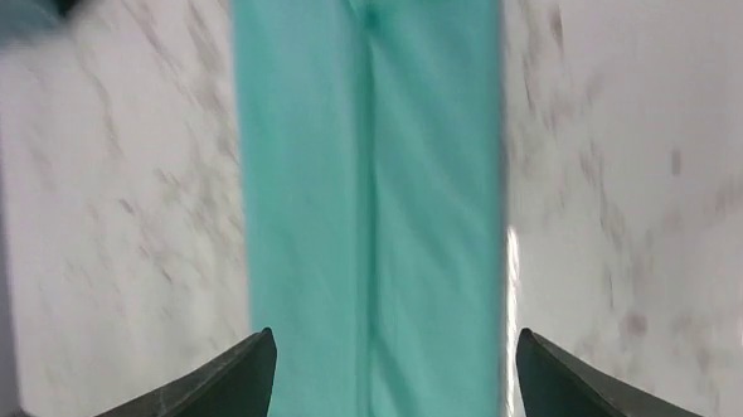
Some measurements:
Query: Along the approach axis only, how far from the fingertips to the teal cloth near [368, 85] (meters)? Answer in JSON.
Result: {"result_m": 0.20}
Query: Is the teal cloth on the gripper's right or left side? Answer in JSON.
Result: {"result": "left"}
